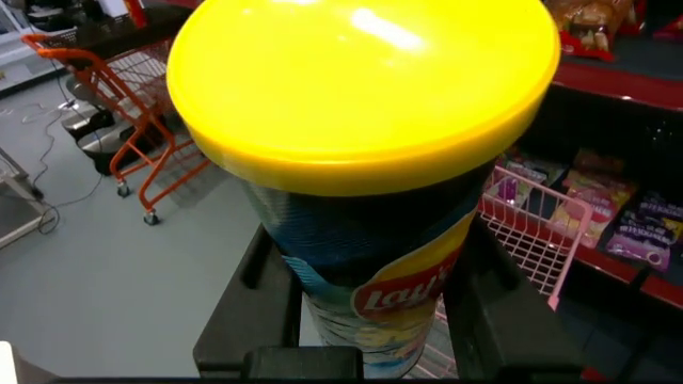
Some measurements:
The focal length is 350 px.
Query: farther from camera: the spot at (x=21, y=179) or the spot at (x=528, y=165)?
Result: the spot at (x=21, y=179)
Query: Depth reading at the spot at (x=541, y=145)? Round it.
Result: 1.0 m
Query: How far away does the spot at (x=196, y=266) sit from the point where this was shot? Round it.
Result: 1.6 m
Query: Camera distance of the spot at (x=193, y=331)? Round it.
Result: 1.4 m
